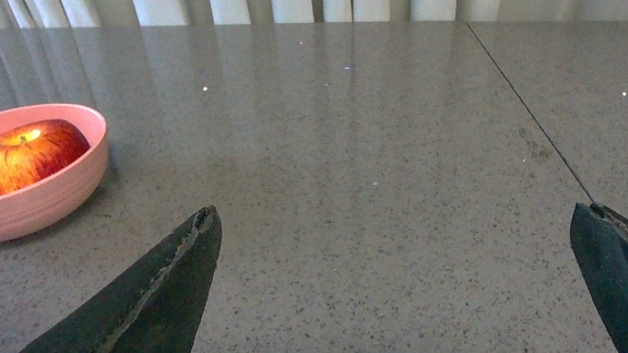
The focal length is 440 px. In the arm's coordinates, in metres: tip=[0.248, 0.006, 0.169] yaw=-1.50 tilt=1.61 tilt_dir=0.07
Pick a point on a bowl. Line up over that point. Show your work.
Bowl: at (52, 185)
Where the gripper would land: below the image
Gap right in the image: about -0.202 m
Gap up in the image: about 0.146 m
Image right, in the arm's axes = (cos(yaw), sin(yaw)) = (cos(-1.50), sin(-1.50)) = (0.071, -0.997)
Image up, in the arm's axes = (-sin(yaw), cos(yaw)) = (0.997, 0.071)
Move = gap right * image right + gap up * image up = -0.202 * (0.071, -0.997) + 0.146 * (0.997, 0.071) = (0.131, 0.212) m
Target = tip + move = (0.248, 0.006) + (0.131, 0.212) = (0.379, 0.218) m
Distance to move = sqrt(0.131^2 + 0.212^2) = 0.249 m
Lined up before the move (within 0.02 m)? 0.249 >= 0.02, so no
